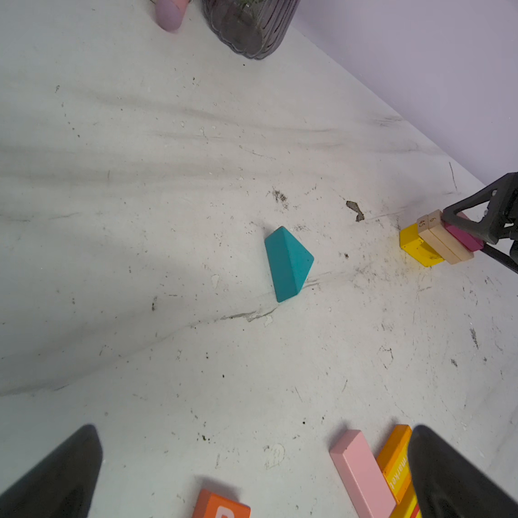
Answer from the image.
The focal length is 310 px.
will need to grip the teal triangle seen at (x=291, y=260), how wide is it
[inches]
About 1.5 inches, judging by the image.
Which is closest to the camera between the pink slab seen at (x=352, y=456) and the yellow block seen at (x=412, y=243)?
The pink slab, by the look of it.
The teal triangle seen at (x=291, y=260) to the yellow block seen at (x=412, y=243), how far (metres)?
About 0.231 metres.
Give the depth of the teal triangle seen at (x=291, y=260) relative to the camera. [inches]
I'd estimate 10.2 inches.
